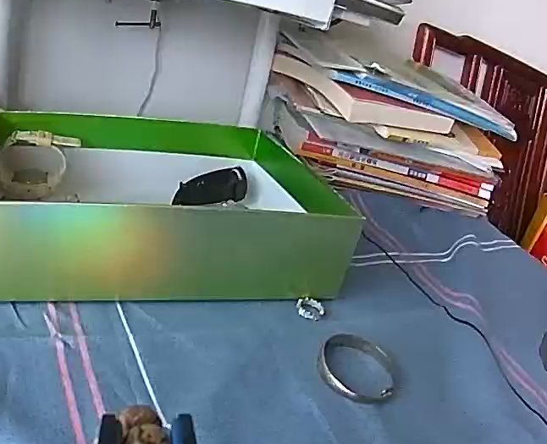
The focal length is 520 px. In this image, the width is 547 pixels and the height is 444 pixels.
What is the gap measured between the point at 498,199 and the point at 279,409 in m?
0.968

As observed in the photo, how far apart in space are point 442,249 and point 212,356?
358 millimetres

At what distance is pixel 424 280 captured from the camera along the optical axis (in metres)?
0.498

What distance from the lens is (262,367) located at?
0.316 metres

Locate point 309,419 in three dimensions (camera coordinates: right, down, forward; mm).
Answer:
(24, 112, 286)

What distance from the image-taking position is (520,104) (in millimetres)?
1039

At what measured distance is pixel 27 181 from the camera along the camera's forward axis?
431mm

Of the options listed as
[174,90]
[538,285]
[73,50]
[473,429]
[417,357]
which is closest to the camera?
[473,429]

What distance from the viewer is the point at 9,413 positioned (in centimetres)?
22.2

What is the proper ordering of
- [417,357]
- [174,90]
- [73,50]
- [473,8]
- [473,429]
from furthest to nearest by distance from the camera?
[473,8] → [174,90] → [73,50] → [417,357] → [473,429]

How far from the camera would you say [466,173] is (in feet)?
2.284

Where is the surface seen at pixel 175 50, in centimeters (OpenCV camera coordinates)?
(-12.7, -24.5, 70.0)

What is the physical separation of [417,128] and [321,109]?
12.1 cm

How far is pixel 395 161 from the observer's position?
66.3 centimetres

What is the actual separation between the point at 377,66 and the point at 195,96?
29.4 centimetres

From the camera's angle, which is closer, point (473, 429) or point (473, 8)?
point (473, 429)

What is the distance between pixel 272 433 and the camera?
0.268 meters

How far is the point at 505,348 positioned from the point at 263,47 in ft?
1.566

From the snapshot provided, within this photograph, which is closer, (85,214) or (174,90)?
(85,214)

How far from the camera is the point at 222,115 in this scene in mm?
773

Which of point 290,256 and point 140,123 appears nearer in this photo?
point 290,256

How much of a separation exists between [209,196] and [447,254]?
10.76 inches

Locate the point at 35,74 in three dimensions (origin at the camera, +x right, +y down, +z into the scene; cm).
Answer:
(-30.5, -20.9, 62.7)
